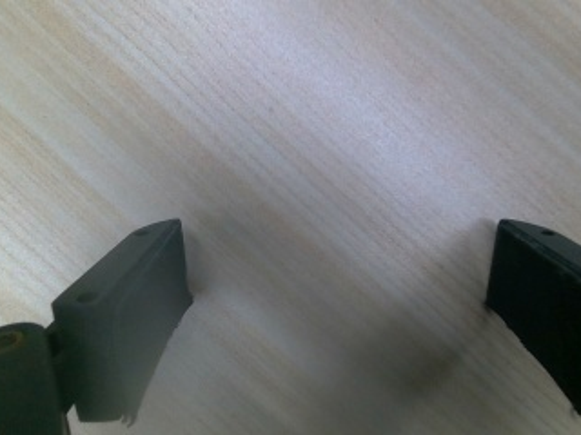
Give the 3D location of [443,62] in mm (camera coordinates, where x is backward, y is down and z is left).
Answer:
(-100, -40, -40)

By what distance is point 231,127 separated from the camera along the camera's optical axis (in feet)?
0.339

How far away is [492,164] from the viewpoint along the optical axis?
0.102 m

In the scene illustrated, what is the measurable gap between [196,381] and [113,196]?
55 mm

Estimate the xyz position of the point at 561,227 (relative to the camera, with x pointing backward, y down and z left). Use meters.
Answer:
(-0.102, 0.003, -0.072)

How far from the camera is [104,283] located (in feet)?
0.214

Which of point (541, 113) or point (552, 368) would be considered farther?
point (541, 113)

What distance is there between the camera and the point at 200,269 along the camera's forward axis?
4.18 inches

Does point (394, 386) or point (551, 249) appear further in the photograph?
point (394, 386)

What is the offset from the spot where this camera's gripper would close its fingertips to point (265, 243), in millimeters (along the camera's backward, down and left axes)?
(7, 1, 19)

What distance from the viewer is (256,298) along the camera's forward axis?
106mm

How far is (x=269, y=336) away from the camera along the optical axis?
10.7 centimetres

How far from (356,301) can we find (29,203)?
0.091 meters

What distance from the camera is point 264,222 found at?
4.12 inches

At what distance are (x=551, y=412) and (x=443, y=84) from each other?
9.4cm

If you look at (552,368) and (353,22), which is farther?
(353,22)

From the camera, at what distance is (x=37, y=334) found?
0.062 meters

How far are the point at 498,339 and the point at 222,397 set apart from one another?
7.7cm

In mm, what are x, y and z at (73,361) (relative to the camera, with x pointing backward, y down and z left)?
(-62, 22, 34)

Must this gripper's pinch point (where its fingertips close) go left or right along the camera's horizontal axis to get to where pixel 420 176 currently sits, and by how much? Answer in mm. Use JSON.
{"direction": "right", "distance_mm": 22}

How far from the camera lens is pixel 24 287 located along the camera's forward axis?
0.355ft

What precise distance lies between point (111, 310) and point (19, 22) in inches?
3.47

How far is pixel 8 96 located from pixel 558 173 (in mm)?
146

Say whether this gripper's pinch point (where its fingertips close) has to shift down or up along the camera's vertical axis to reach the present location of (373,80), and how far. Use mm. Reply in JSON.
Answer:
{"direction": "up", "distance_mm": 42}

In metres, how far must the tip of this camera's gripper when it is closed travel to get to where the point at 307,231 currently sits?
0.011
